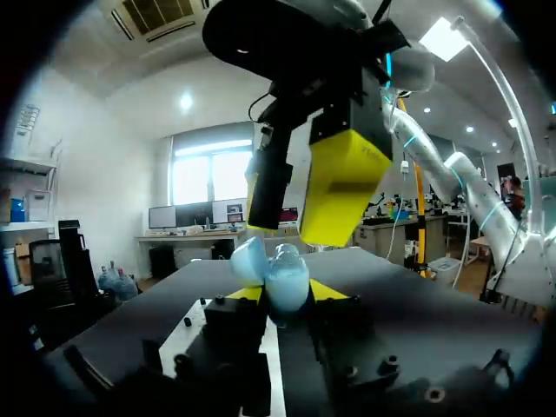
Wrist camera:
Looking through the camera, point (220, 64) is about 56.7 in away.
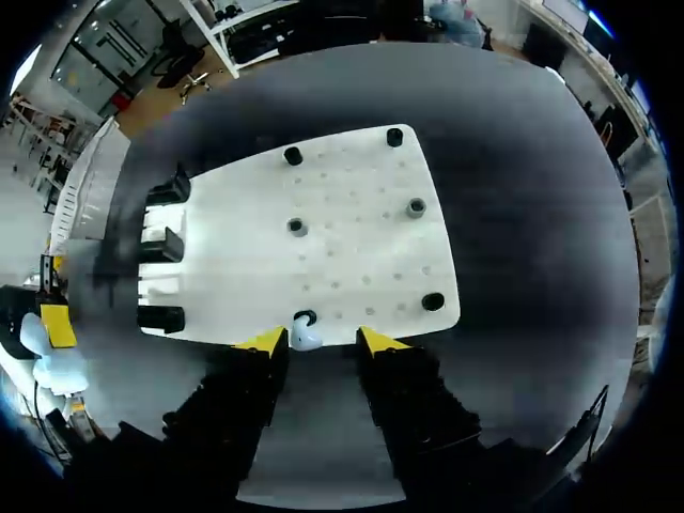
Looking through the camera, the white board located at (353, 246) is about 5.8 in away.
